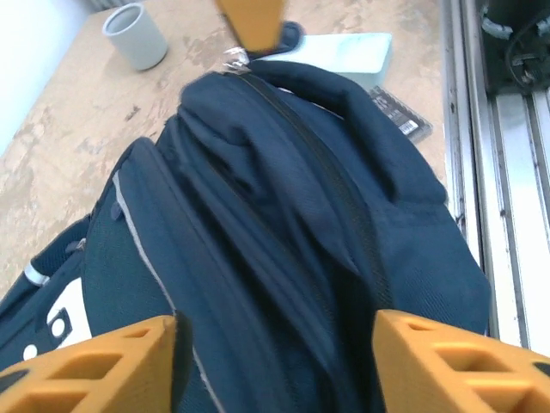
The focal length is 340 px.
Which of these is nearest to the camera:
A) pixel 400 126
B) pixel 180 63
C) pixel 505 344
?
pixel 505 344

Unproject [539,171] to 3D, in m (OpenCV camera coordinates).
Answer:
(0.233, -0.030, 0.290)

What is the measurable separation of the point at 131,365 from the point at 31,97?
815 mm

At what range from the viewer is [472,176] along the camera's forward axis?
307 mm

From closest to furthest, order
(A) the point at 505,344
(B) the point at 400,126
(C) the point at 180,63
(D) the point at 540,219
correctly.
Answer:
1. (A) the point at 505,344
2. (D) the point at 540,219
3. (B) the point at 400,126
4. (C) the point at 180,63

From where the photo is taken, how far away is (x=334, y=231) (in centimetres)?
14.2

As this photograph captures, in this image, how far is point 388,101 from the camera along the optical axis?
0.364 metres

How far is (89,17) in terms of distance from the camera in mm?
745

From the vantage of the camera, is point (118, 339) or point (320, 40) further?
point (320, 40)

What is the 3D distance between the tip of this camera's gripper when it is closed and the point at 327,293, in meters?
0.056

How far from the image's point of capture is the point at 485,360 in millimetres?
68

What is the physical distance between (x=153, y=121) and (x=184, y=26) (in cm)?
21.9

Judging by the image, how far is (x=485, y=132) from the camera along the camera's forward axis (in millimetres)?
323

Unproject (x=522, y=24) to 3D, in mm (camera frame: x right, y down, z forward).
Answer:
(253, -184, 338)

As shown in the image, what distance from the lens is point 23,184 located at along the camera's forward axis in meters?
0.526

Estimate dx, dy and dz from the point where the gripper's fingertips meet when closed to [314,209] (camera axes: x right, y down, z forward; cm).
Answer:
(1.7, -3.3, 5.2)

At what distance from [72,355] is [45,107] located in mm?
704

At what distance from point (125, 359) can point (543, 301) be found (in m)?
0.294

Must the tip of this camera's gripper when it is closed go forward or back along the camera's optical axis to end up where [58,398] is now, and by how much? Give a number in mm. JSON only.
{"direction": "back", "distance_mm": 33}

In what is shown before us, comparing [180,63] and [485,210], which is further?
[180,63]

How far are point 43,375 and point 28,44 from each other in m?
0.848

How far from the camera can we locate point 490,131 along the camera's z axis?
321 mm

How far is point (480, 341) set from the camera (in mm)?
72

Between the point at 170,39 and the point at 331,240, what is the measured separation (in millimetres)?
579

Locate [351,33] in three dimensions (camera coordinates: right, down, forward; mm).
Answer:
(106, -232, 448)

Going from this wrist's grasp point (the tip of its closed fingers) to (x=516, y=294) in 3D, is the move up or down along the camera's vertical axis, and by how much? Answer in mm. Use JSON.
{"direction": "down", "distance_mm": 32}
